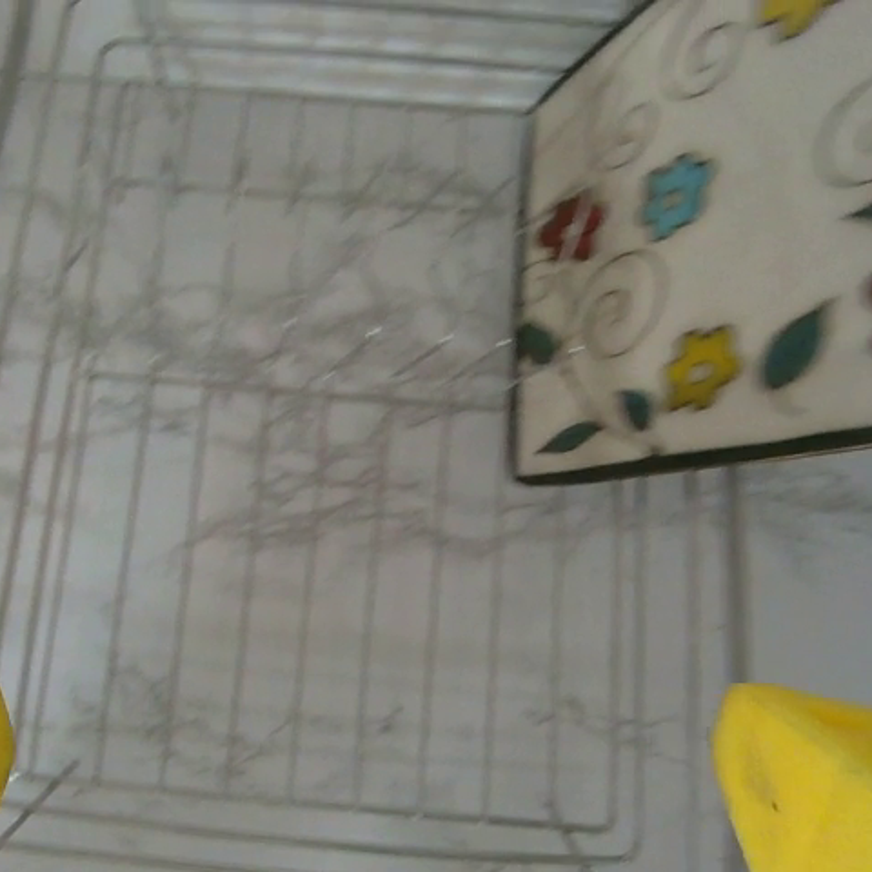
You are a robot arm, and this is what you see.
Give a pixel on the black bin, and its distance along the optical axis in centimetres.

I don't see any black bin in this image.

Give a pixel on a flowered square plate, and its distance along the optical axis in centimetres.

<740, 255>, 26 cm

